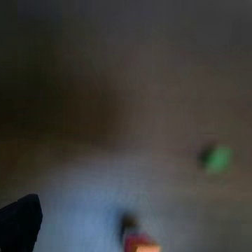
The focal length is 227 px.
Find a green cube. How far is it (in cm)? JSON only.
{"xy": [216, 157], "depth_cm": 40.6}
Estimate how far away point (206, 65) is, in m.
0.44
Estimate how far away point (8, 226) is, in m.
0.08
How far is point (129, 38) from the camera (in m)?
0.39
